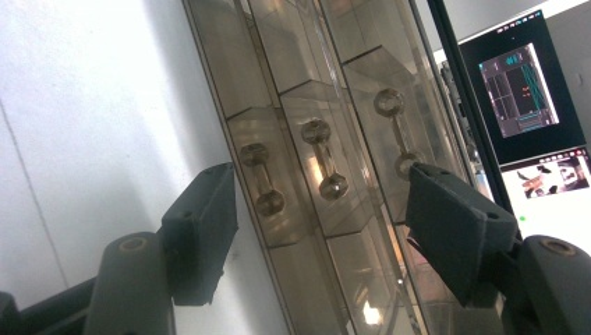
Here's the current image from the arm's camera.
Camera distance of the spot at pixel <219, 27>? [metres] 0.150 m
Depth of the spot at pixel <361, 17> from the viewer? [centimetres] 12.2 cm
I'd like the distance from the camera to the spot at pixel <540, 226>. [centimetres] 136.3 cm
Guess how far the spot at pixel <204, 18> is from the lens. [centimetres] 15.4 cm
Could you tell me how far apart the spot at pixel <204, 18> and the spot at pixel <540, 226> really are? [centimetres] 170.9 cm
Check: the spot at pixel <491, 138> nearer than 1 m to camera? No
